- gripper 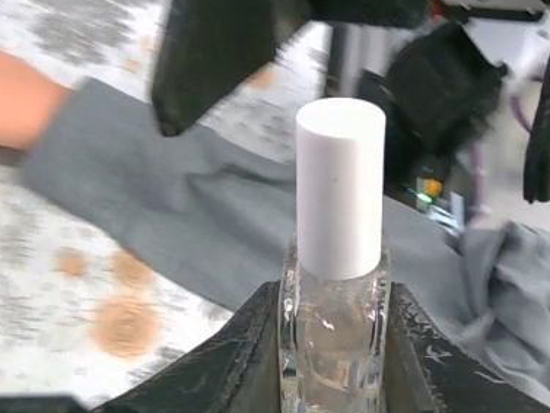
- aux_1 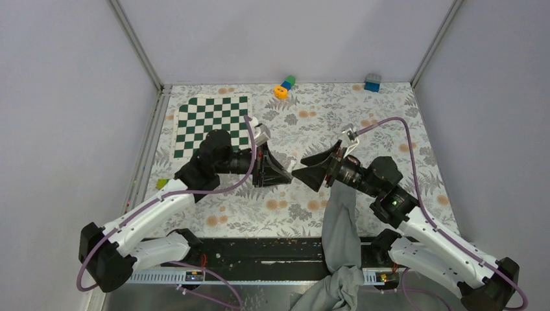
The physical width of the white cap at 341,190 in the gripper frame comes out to 1.5 cm.
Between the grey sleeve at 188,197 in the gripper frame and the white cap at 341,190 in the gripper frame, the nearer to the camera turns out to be the white cap.
